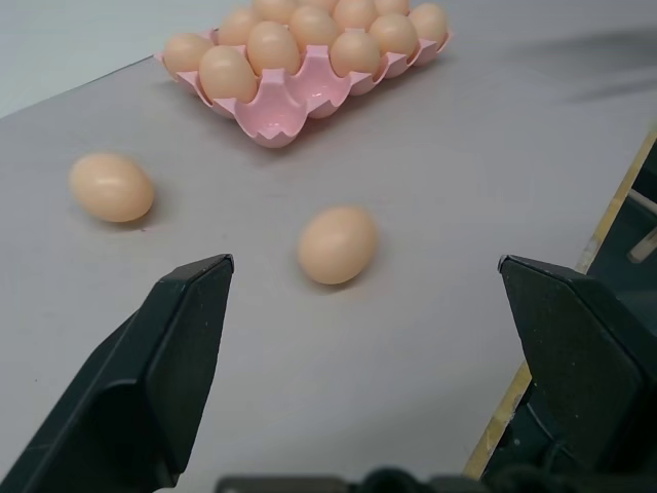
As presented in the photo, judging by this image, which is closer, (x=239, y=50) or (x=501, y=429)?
(x=501, y=429)

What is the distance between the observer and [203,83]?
28.2 cm

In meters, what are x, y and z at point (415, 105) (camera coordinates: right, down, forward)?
(0.071, -0.119, 0.334)

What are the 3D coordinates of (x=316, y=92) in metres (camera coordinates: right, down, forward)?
(-0.009, -0.119, 0.307)

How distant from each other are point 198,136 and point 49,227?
116 millimetres

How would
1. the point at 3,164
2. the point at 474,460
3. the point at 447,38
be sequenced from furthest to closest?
the point at 447,38 > the point at 3,164 > the point at 474,460

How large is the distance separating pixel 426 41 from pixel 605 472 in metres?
0.353

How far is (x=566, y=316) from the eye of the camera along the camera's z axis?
0.077 metres

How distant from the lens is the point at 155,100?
32.0cm

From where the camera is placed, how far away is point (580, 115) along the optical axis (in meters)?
0.337

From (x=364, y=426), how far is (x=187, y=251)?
13.7 centimetres

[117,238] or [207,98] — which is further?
[207,98]

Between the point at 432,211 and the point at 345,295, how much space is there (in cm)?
8.7

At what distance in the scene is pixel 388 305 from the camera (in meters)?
0.219

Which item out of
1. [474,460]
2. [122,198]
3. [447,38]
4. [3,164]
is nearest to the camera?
[474,460]

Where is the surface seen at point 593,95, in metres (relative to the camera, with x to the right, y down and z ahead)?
(0.236, -0.138, 0.356)

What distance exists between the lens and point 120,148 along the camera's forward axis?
28.4cm

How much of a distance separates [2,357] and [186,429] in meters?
0.182

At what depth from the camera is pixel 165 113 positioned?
0.311m

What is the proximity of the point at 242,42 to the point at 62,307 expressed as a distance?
0.227 metres

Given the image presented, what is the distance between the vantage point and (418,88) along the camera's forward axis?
349 millimetres

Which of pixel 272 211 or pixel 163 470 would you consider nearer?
pixel 163 470

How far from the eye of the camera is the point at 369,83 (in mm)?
308
